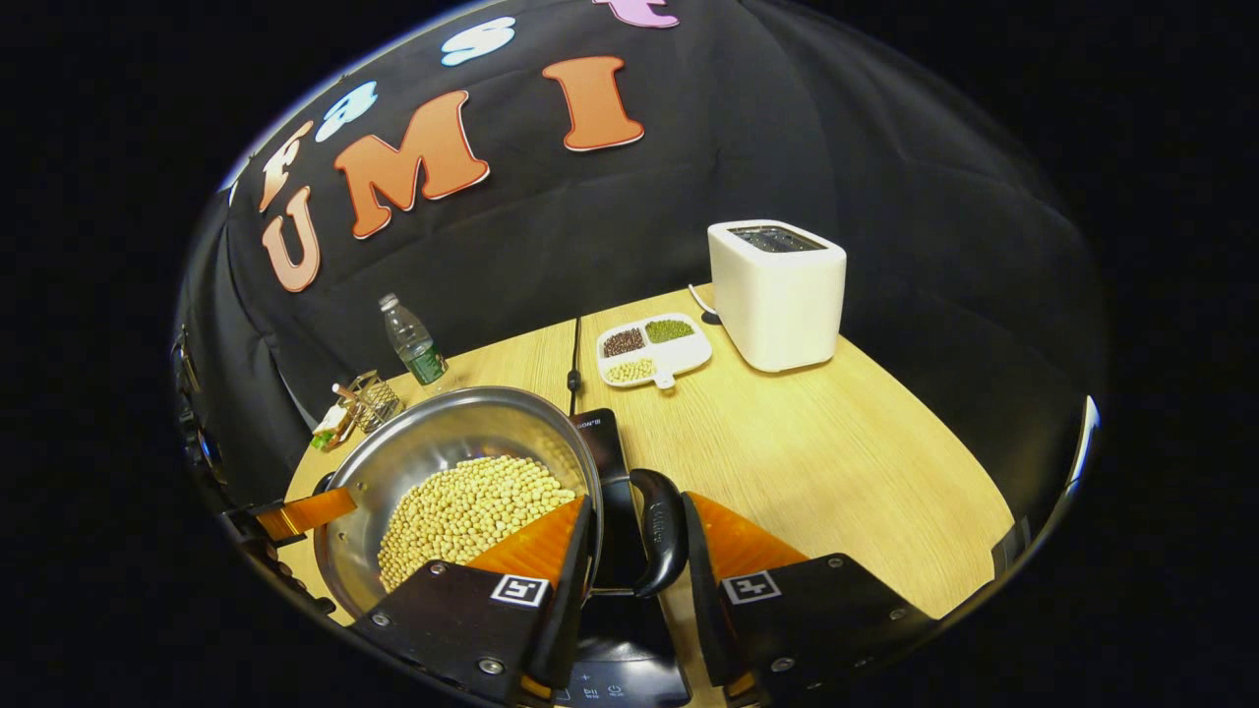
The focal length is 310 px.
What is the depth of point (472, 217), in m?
0.49
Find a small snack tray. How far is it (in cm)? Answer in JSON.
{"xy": [644, 360], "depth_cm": 41.2}
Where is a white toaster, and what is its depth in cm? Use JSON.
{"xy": [780, 268], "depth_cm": 24.1}
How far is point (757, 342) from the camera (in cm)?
31.1
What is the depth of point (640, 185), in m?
0.52
